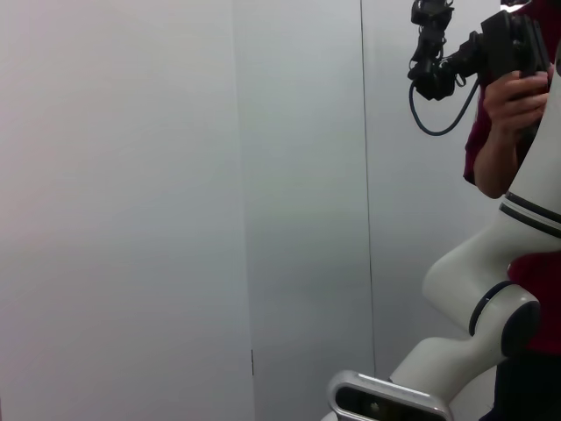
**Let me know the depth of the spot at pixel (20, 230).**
roughly 78.5 cm

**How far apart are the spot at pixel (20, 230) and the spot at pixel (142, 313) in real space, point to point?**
roughly 21.6 cm

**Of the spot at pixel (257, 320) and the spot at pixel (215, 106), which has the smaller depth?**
the spot at pixel (215, 106)

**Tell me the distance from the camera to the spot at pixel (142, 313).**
roughly 83.4 cm

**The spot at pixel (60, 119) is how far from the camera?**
roughly 79.4 cm

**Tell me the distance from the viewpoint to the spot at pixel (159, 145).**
roughly 83.4 cm

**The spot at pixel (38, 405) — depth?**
roughly 79.9 cm

